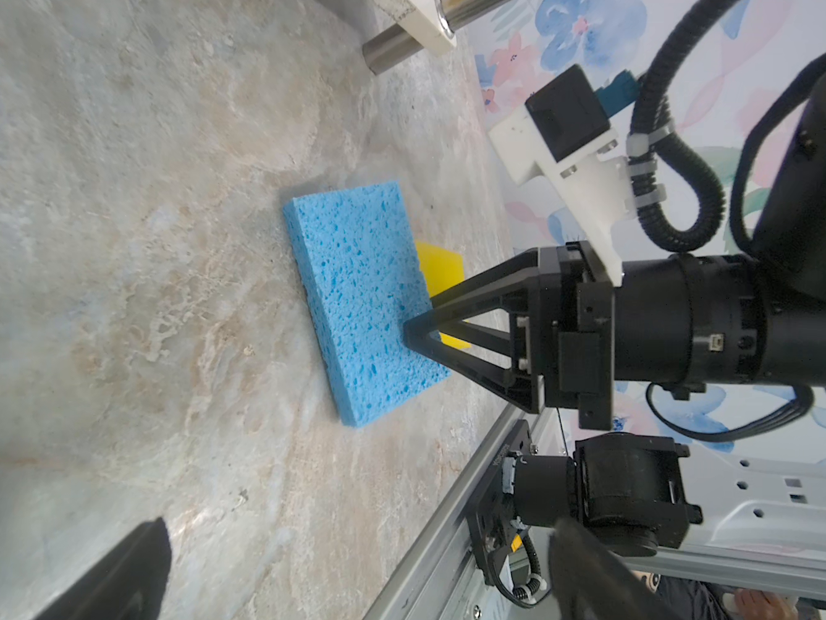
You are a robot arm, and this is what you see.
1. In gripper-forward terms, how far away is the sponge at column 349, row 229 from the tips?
Approximately 166 millimeters
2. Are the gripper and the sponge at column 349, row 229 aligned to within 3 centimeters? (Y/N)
Y
